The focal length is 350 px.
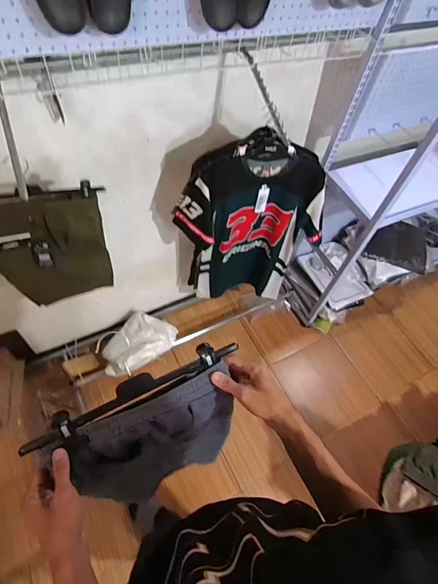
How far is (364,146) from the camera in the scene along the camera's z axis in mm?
1327

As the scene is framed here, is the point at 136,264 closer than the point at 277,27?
No

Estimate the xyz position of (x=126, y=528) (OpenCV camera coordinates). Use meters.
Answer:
(-0.345, 0.880, 1.285)

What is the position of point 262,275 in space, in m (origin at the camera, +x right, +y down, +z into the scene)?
(0.191, -0.075, 1.526)

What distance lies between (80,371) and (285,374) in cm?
96.7

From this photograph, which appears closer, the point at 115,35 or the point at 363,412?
the point at 115,35

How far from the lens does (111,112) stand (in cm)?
102.5

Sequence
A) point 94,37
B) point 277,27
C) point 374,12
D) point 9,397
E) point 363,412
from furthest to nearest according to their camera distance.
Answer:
1. point 363,412
2. point 9,397
3. point 374,12
4. point 277,27
5. point 94,37

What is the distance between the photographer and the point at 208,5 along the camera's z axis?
723 millimetres

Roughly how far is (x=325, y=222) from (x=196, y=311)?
83.3cm

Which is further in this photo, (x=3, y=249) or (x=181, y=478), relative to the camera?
(x=181, y=478)

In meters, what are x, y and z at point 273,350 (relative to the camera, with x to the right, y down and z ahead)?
(0.277, 0.297, 1.762)

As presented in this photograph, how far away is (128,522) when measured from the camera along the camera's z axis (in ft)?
4.271

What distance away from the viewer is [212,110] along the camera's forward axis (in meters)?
1.173

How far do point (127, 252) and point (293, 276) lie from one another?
89.1 centimetres

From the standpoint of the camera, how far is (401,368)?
5.773 feet

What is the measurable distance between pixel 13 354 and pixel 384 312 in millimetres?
1816

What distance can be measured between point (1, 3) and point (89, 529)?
146.5 centimetres

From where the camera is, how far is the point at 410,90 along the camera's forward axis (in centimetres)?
114.0

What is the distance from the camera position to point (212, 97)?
1.137 m

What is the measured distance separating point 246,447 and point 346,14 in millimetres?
1525

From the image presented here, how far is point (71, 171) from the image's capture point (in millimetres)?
1087

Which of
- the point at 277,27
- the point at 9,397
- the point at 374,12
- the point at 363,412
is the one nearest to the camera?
the point at 277,27
